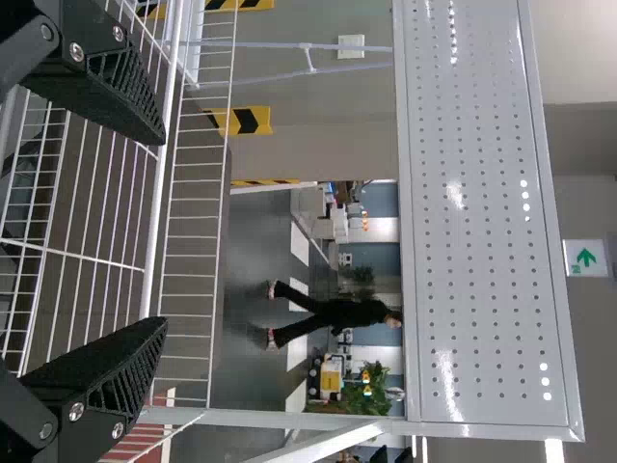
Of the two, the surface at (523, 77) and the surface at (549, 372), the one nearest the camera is the surface at (549, 372).
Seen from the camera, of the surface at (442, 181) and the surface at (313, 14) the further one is the surface at (313, 14).
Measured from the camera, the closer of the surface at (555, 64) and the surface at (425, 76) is the surface at (425, 76).
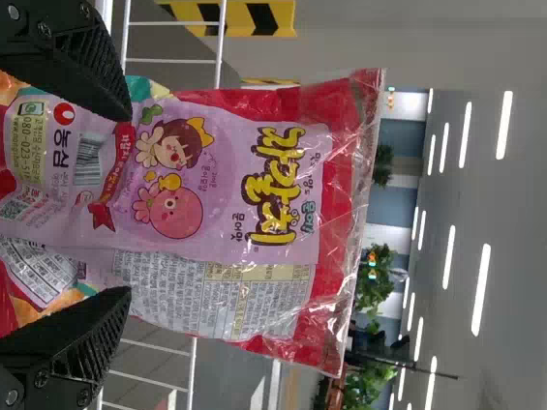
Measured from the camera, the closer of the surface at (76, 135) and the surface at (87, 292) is the surface at (76, 135).
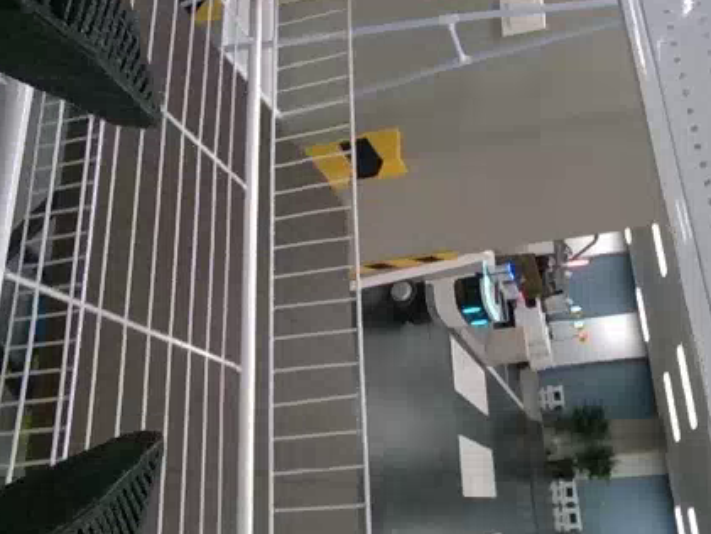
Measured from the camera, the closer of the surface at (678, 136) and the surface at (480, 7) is the surface at (678, 136).
